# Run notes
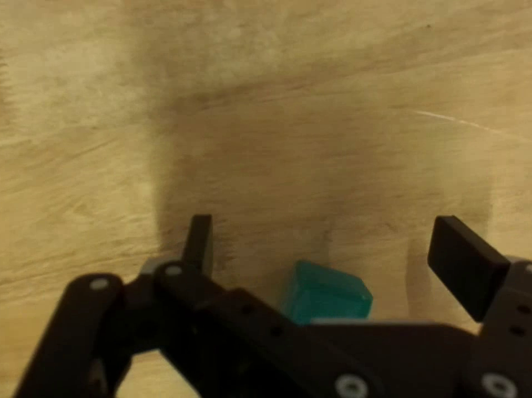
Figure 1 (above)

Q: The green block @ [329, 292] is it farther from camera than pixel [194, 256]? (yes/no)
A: Yes.
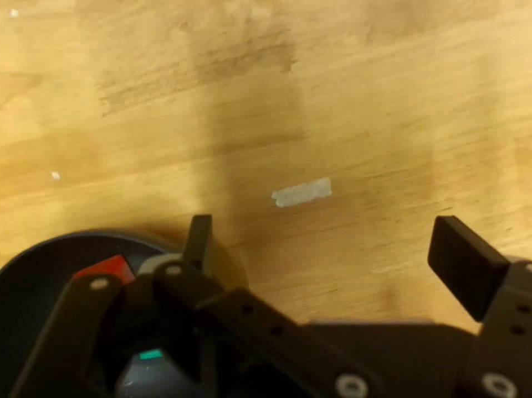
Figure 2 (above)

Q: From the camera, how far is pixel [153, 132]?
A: 27.9 cm.
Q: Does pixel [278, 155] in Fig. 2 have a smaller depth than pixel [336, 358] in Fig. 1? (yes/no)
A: No.
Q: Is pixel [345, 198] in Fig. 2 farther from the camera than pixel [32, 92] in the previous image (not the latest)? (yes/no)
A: Yes.
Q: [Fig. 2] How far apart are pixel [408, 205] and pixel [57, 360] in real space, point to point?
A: 25.2 cm.
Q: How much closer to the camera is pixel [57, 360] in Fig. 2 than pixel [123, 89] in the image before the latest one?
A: 10.5 cm.
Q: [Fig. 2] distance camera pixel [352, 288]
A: 30.1 cm.
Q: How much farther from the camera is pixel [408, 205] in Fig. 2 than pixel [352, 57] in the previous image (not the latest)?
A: 10.1 cm.
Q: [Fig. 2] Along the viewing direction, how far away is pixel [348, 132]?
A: 27.7 cm.
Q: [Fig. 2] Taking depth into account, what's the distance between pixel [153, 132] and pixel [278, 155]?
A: 8.8 cm.
